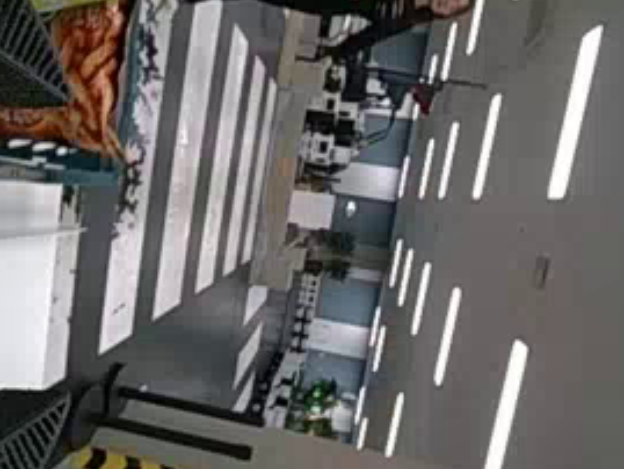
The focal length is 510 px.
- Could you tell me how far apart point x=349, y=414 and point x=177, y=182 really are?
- 11.92m
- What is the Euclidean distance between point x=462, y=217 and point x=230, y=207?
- 3.53m
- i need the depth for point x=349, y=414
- 13.82m
